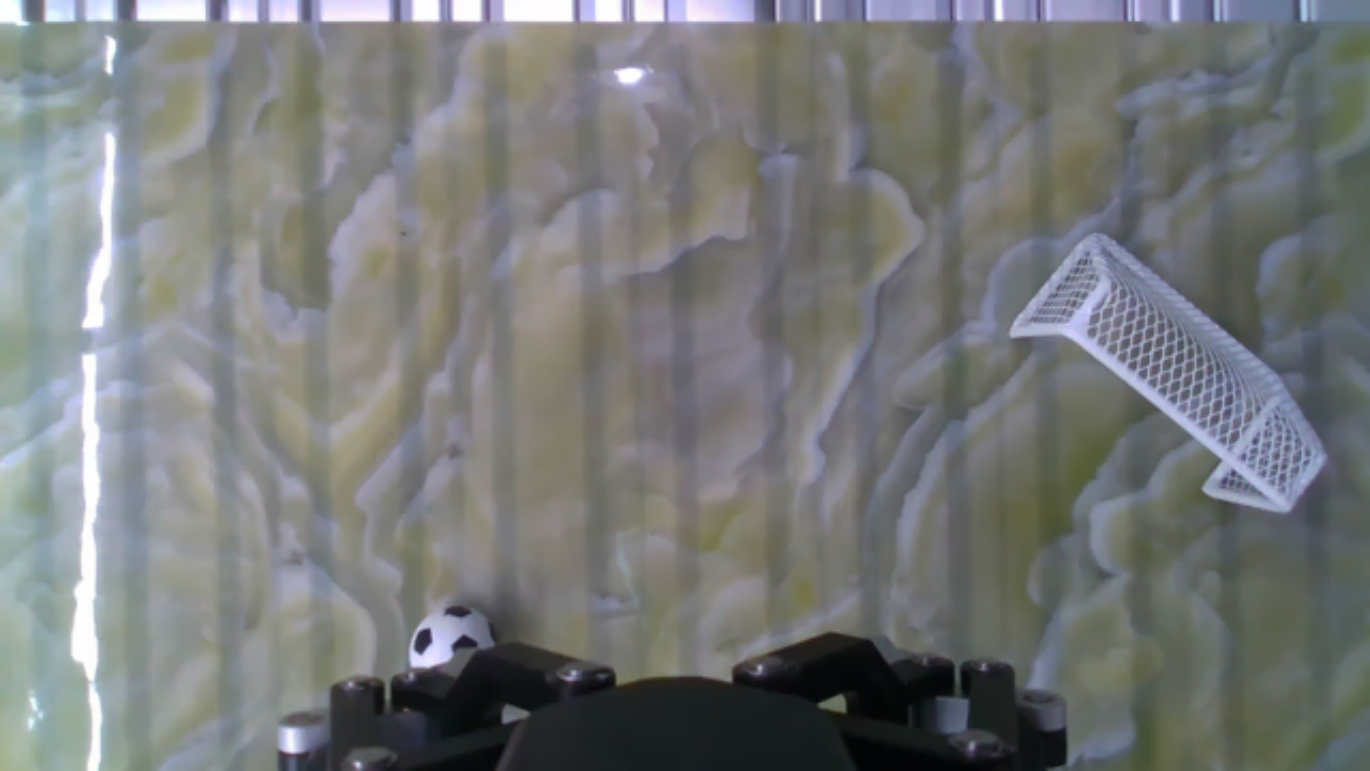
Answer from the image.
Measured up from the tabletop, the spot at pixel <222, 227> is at 0.000 meters.
